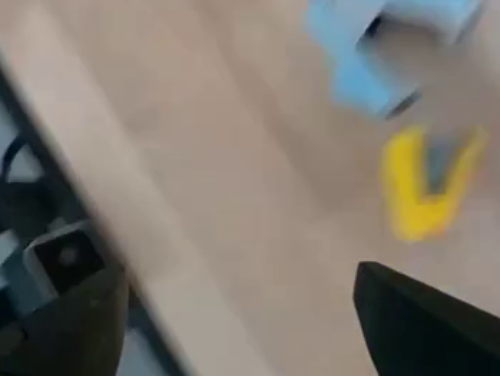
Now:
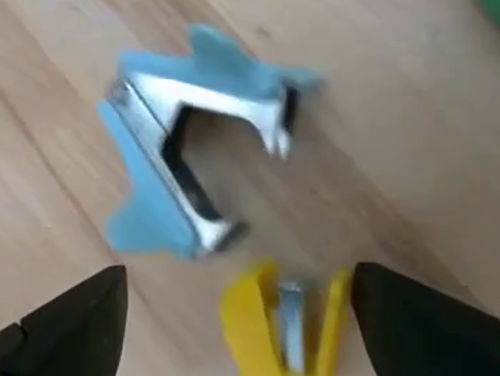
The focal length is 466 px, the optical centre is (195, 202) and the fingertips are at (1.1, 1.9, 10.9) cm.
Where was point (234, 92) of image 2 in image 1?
out of view
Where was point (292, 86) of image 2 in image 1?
[484, 0]
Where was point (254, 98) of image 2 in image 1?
[458, 3]
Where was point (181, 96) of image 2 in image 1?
out of view
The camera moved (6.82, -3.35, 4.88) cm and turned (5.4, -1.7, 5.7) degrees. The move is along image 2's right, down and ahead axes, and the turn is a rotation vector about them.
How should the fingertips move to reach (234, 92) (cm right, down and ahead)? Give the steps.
Same point in image 1: out of view, so can't triangulate
Estimated depth ≈ 9.9 cm
Right of the camera = (x - centre x) × depth / focal length = (234 - 195) × 9.9 / 466 = 0.8 cm
Down from the camera = (y - centre y) × depth / focal length = (92 - 202) × 9.9 / 466 = -2.3 cm
Offset = (right, down, depth) - fingertips = (0.8, -2.3, 9.9) - (1.1, 1.9, 10.9) = (-0.3, -4.2, -1.0) cm
Between the fingers? no
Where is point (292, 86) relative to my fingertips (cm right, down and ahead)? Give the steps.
Same point in image 1: (484, 0)
Lens distortion: small
With the camera's turn undone = (484, 0) rotated by (-5.4, 1.7, -5.7) degrees = (473, 20)
Parallax in x = 473 - 292 = 181 px
Pixels from centre = 473 - 195 = 278 px
Depth = (focal length × move right - pixels from centre × move ahead) / parallax = (466 × 6.82 - 278 × 4.88) / 181 = (3178.12 - 1356.64) / 181 = 1821.48 / 181 = 10.1 cm
Right of the camera = (x - centre x) × depth / focal length = (292 - 195) × 10.1 / 466 = 2.1 cm
Down from the camera = (y - centre y) × depth / focal length = (86 - 202) × 10.1 / 466 = -2.5 cm
Offset = (right, down, depth) - fingertips = (2.1, -2.5, 10.1) - (1.1, 1.9, 10.9) = (1.0, -4.4, -0.8) cm
Between the fingers? no
